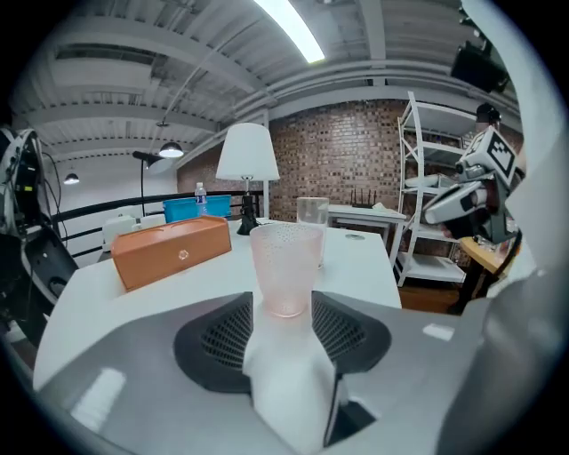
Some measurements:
Prompt: Which is more close to camera, the surface at (324, 190) or the pink cup located at (286, 267)?
Response: The pink cup located at (286, 267).

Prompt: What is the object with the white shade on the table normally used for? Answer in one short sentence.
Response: It is a lamp, used to give light.

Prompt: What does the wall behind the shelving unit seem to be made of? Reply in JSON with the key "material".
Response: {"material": "brick"}

Prompt: Nearer to camera: the surface at (344, 226), or the surface at (281, 207)?
Response: The surface at (344, 226).

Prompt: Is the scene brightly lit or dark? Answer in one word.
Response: Bright

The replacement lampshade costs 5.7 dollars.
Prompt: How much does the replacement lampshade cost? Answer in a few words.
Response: 5.7 dollars

